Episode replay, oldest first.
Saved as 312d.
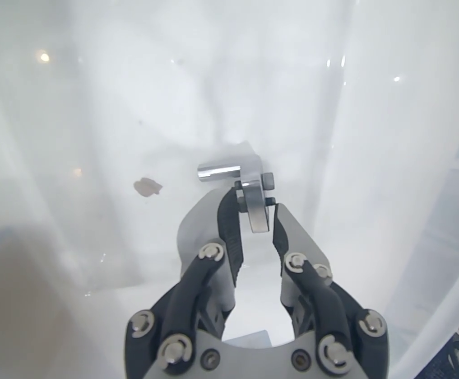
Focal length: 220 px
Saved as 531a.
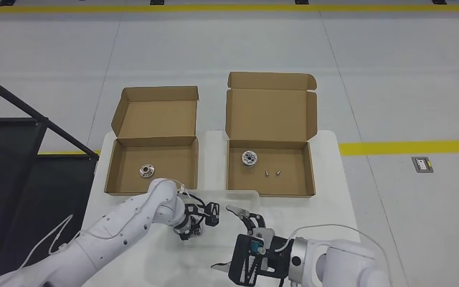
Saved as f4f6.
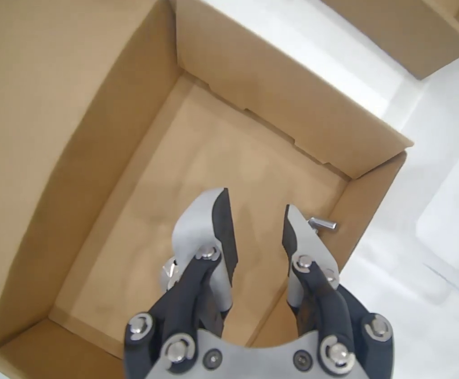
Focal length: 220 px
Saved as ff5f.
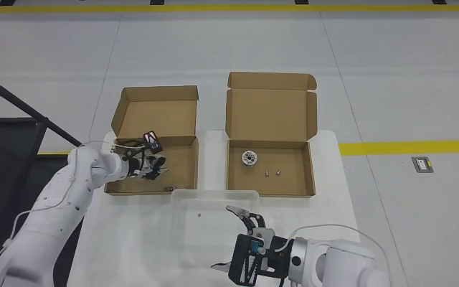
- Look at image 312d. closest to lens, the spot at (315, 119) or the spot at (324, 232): The spot at (315, 119).
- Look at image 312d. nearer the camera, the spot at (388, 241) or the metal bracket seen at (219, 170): The metal bracket seen at (219, 170).
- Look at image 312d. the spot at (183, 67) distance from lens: 104 mm.
